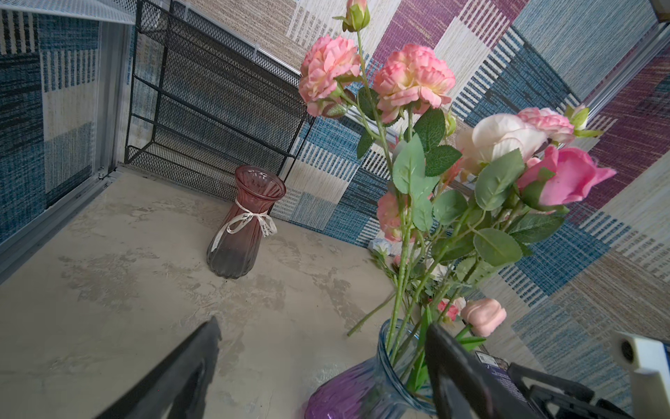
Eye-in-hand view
I'd like the distance from the camera to the point at column 270, row 252. Report lengths in cm. A rough figure will do. Tell me briefly.
Answer: It's 62 cm away.
Determine whether the point at column 248, row 83 is located at a distance greater than 30 cm from the camera.
Answer: Yes.
What depth would a depth sensor at the camera report for the point at column 49, row 169, in cm? A rough figure will do. Tell me briefly.
Answer: Roughly 45 cm.
which is deeper the point at column 303, row 225 or the point at column 200, row 15
Tell me briefly.
Answer: The farther one is the point at column 303, row 225.
i need the depth for the point at column 453, row 97
Report lengths in cm. A rough figure will do. Tell me briefly.
Answer: About 65 cm.
Judging from the image, how far is the point at column 248, row 83 from the point at column 453, row 97, in cm? A rough figure will do. Tell me briefly.
Answer: The distance is about 55 cm.
what is distance of the point at column 45, row 230 to the camera
Report lengths in cm. A rough figure will do. Tell me briefly.
Answer: Its depth is about 41 cm.
